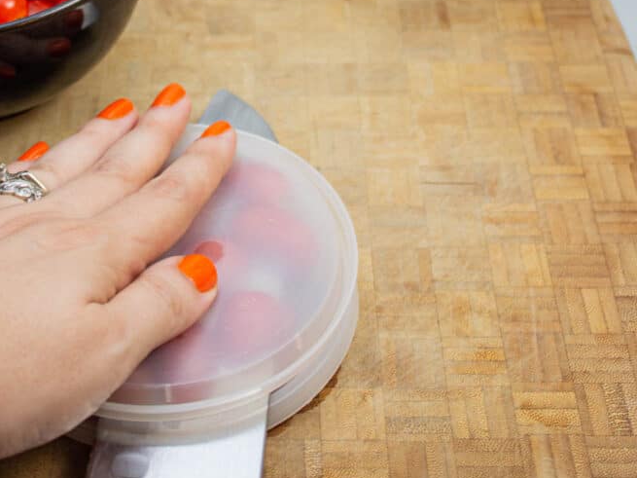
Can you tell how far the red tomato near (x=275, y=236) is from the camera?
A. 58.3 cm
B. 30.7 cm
A
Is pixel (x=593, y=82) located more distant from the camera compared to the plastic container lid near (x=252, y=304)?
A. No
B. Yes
B
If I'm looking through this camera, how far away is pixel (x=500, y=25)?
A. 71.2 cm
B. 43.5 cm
A
